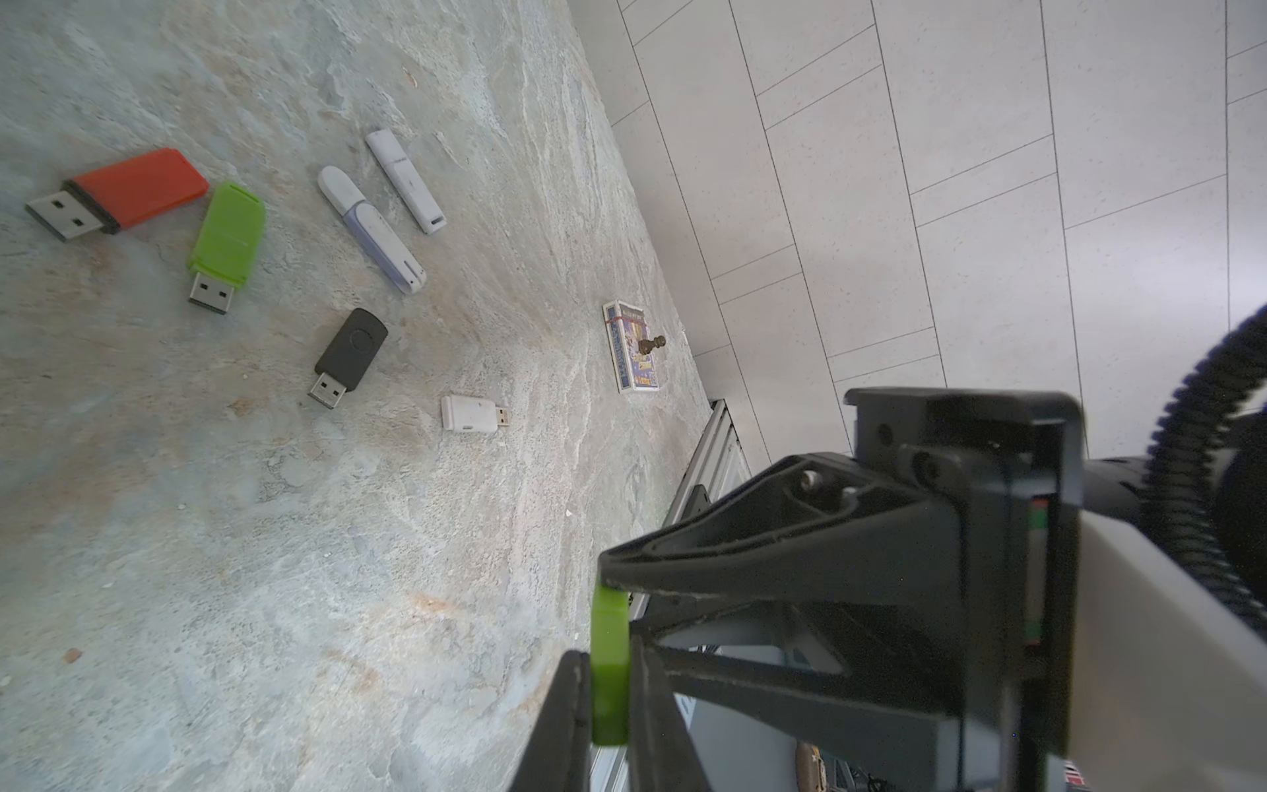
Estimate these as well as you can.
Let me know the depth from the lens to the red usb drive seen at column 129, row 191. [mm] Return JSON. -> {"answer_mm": 156}
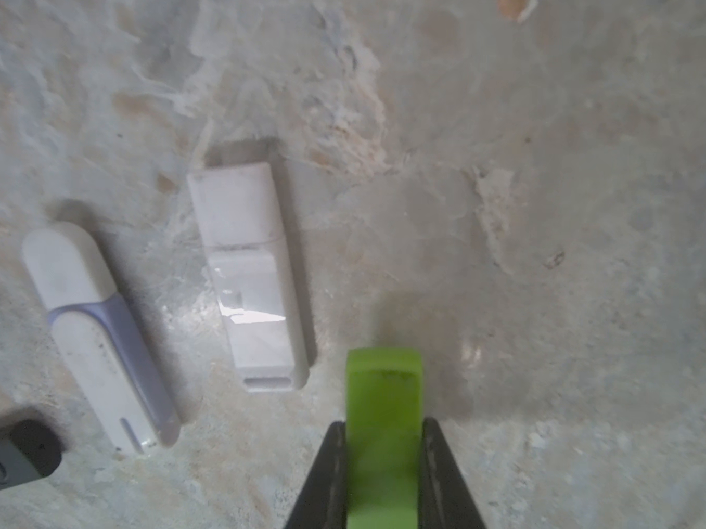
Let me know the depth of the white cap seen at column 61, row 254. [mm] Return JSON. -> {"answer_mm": 90}
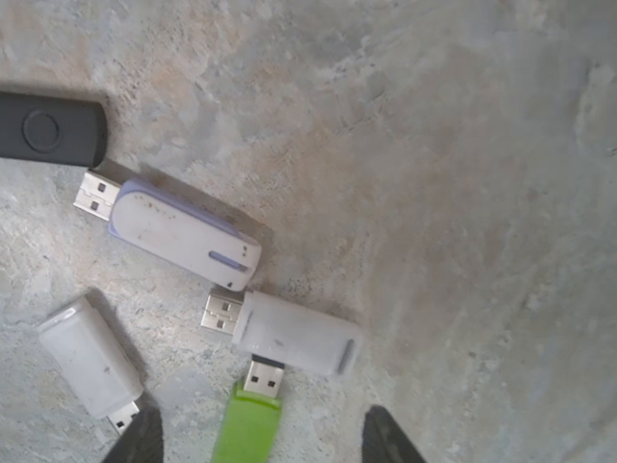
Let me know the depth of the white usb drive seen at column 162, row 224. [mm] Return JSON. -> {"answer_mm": 131}
